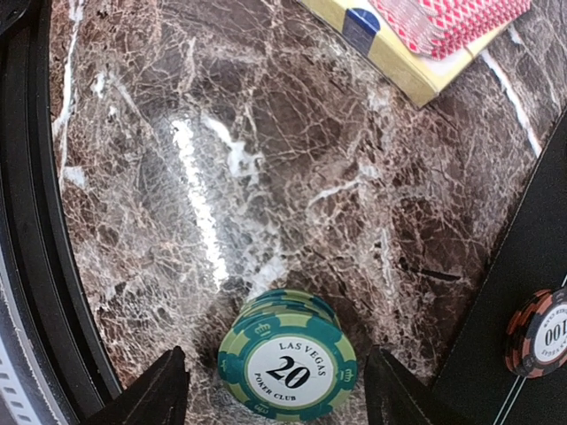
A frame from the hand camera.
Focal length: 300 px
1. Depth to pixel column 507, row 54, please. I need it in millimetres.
91 mm
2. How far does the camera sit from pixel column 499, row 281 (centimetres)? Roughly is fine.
9 cm
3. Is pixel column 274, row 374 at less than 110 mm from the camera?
yep
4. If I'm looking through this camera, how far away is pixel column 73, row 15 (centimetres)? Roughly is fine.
11 cm
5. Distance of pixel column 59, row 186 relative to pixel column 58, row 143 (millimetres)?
20 mm
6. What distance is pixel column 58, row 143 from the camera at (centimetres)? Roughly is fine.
11 cm
